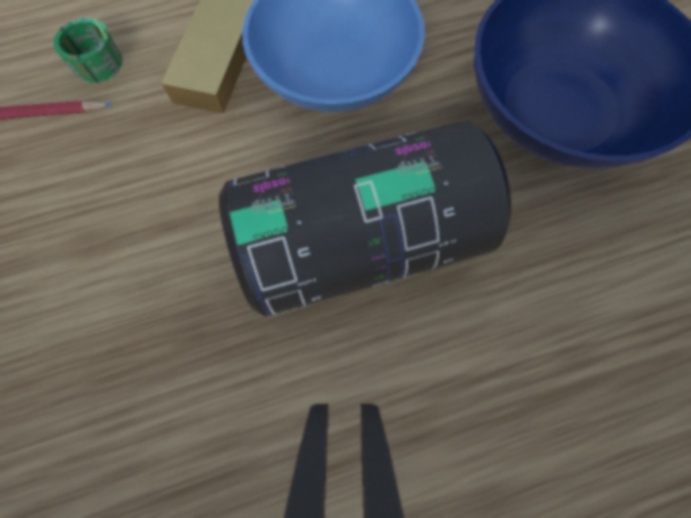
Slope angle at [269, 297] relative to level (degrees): 65
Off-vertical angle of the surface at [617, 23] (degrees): 32
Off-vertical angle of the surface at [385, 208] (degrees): 70
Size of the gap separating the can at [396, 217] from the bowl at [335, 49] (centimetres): 3.6
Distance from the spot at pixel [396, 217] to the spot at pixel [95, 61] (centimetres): 21.9
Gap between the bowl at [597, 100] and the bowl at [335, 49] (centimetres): 2.9
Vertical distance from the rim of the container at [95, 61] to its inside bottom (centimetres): 1.7
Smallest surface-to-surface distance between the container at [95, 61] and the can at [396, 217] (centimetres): 13.7
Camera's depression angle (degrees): 71
